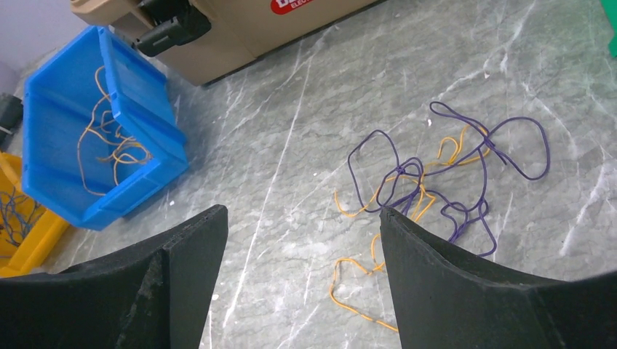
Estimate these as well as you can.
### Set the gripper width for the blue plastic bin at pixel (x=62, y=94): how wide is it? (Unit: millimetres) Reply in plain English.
The breadth of the blue plastic bin at pixel (x=62, y=94) is about 242 mm.

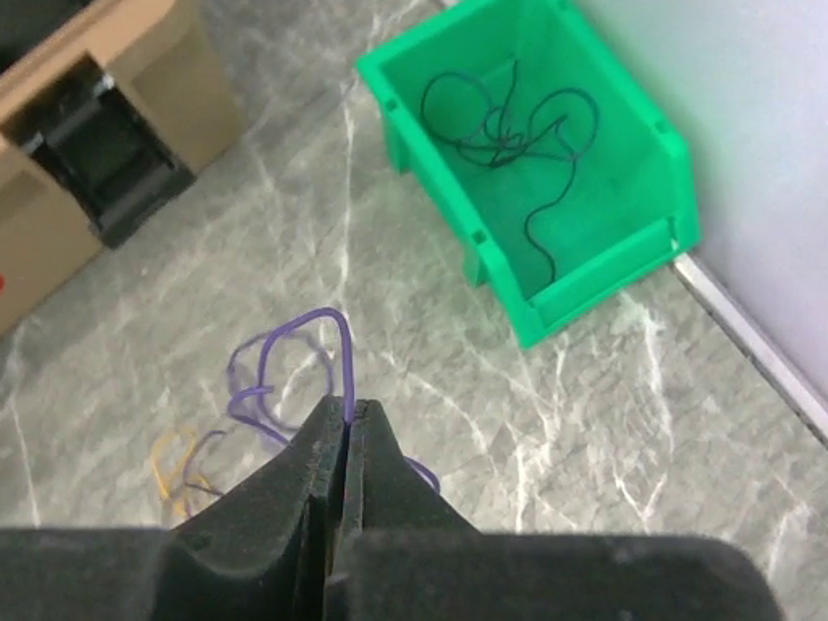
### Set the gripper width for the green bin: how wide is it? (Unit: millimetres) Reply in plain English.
The breadth of the green bin is about 125 mm.

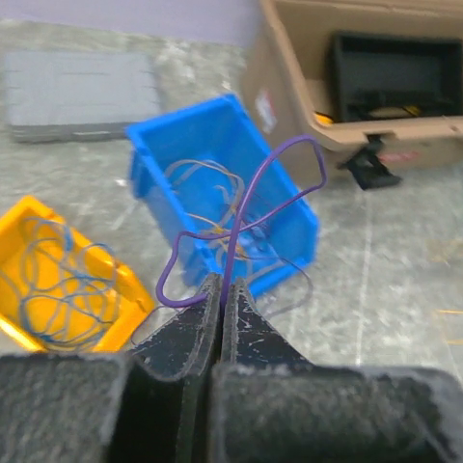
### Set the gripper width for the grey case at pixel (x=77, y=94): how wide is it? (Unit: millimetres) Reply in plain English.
The breadth of the grey case at pixel (x=77, y=94) is about 123 mm.

